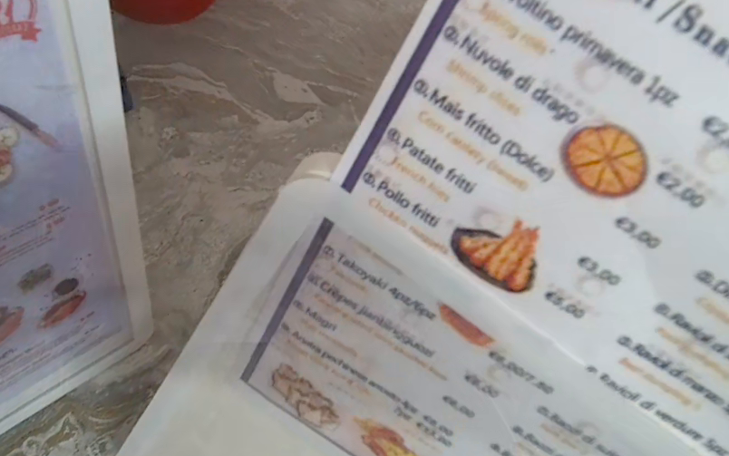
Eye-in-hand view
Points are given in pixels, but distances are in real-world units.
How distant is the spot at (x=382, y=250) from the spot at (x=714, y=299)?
7.3 cm

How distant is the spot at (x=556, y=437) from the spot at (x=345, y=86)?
29.0 cm

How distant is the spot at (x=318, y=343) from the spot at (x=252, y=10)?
29.1 cm

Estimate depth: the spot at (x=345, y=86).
41.2 cm

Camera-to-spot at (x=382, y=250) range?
14.8 cm

